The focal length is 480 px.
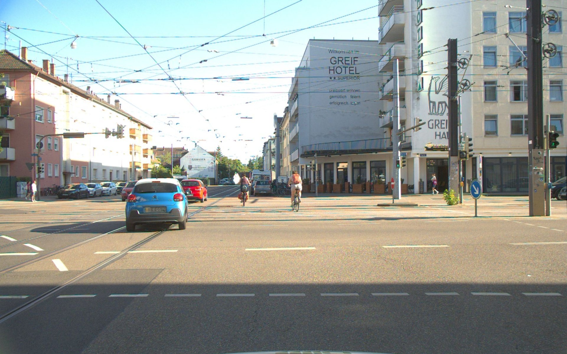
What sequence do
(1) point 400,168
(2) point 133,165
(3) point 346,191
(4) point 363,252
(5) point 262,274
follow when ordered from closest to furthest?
(5) point 262,274 < (4) point 363,252 < (1) point 400,168 < (3) point 346,191 < (2) point 133,165

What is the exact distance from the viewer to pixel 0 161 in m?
46.8

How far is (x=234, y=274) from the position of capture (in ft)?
24.0

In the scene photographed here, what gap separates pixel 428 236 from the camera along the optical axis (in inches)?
470

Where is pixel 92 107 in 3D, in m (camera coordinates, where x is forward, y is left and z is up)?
(63.70, 26.12, 8.49)

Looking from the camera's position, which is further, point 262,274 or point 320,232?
point 320,232

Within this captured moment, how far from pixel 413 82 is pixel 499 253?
110 feet

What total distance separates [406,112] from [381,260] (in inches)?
1457

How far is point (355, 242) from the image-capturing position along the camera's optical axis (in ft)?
35.5

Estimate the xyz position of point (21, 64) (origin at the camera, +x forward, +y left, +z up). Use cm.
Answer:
(4780, 2675, 1053)

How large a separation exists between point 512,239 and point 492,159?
3320 cm

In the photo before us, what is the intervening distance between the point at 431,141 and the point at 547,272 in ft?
113

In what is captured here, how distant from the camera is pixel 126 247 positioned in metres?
10.3

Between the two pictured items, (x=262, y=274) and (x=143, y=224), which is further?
(x=143, y=224)

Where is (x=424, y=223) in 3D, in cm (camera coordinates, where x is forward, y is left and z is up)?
(1482, -424, -147)

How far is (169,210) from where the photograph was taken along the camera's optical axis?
1315 centimetres

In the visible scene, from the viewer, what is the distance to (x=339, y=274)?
24.7 feet

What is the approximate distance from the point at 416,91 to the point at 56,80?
38.0 metres

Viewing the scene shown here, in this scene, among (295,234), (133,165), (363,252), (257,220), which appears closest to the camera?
(363,252)

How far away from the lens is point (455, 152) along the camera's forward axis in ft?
82.0

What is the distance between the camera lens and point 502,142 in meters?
40.8

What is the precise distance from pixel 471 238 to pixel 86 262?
8596 millimetres

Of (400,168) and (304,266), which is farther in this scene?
(400,168)
